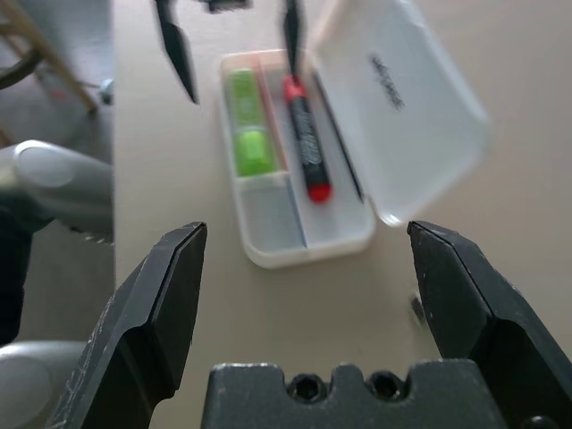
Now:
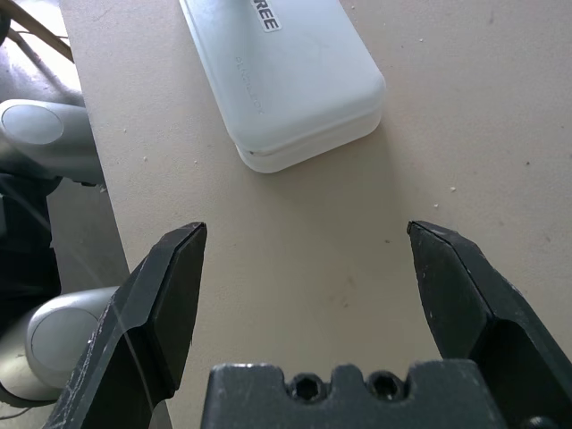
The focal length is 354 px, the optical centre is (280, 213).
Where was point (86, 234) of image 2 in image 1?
[47, 273]
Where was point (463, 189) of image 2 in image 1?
hidden
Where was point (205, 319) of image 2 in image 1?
[181, 398]
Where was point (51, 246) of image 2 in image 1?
[23, 286]
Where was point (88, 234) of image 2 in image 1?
[49, 273]
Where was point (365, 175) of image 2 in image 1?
[351, 286]
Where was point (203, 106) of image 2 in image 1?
[219, 195]
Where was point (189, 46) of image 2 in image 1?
[217, 140]
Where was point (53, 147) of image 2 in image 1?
[57, 190]
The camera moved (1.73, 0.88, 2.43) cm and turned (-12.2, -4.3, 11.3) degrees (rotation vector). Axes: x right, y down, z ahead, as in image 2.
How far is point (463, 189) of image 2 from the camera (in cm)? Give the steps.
Match in image 1: hidden, so can't triangulate
Estimated depth ≈ 18.7 cm
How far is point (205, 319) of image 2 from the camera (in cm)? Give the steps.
Match in image 1: (181, 398)
Lens distortion: small
With the camera's turn undone = (181, 398) rotated by (12.2, 4.3, -11.3) degrees = (243, 320)
Disparity in x = 243 - 205 = 38 px
Pixels from centre = 243 - 280 = -37 px
Depth = (focal length × move right - pixels from centre × move ahead) / disparity = (354 × 1.73 - (-37) × 2.43) / 38 = (612.42 - (-89.91)) / 38 = 702.33 / 38 = 18.5 cm
